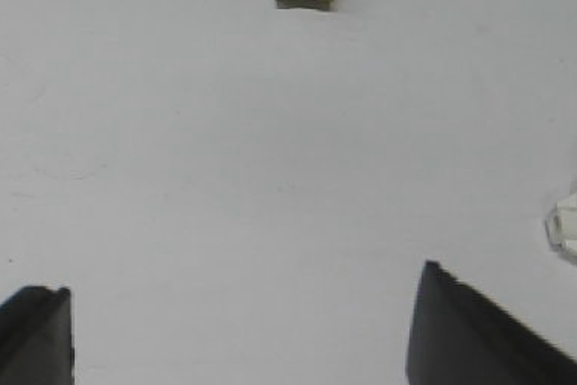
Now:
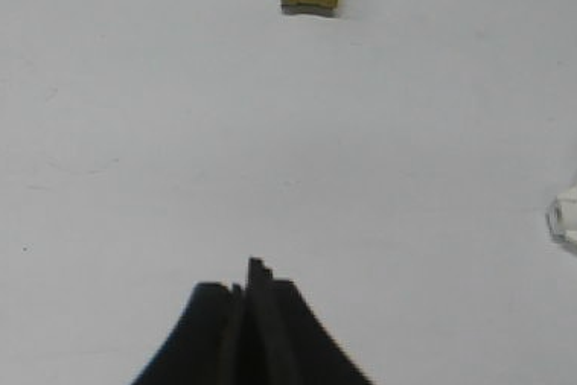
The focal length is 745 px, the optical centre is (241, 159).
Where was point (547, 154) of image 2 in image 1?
[547, 157]
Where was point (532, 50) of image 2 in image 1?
[533, 46]
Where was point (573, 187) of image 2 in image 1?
[573, 195]
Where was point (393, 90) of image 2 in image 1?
[390, 89]
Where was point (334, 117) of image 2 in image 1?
[328, 119]
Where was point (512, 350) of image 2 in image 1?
hidden
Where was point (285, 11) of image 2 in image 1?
[279, 5]
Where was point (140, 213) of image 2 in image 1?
[129, 222]
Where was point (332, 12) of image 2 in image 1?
[329, 6]
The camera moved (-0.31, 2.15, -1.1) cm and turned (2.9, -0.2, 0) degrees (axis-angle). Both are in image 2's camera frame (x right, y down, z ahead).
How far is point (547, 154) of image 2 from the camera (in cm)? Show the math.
Same point in image 1: (547, 157)
Lens distortion: small
Corrected for the turn = (547, 157) rotated by (-2.9, 0.2, 0) degrees = (550, 195)
Disparity in y = 195 - 154 = 41 px
Pixels from centre = 195 - 159 = 36 px
Depth = (focal length × move down - pixels from centre × move ahead) / disparity = (745 × 2.15 - 36 × (-1.1)) / 41 = (1601.75 - (-39.6)) / 41 = 1641.35 / 41 = 40.0 cm
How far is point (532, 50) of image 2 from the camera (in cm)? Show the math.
Same point in image 1: (533, 46)
Lens distortion: small
Corrected for the turn = (533, 46) rotated by (-2.9, 0.2, 0) degrees = (534, 84)
Disparity in y = 84 - 50 = 34 px
Pixels from centre = 84 - 159 = -75 px
Depth = (focal length × move down - pixels from centre × move ahead) / disparity = (745 × 2.15 - (-75) × (-1.1)) / 34 = (1601.75 - 82.5) / 34 = 1519.25 / 34 = 44.7 cm
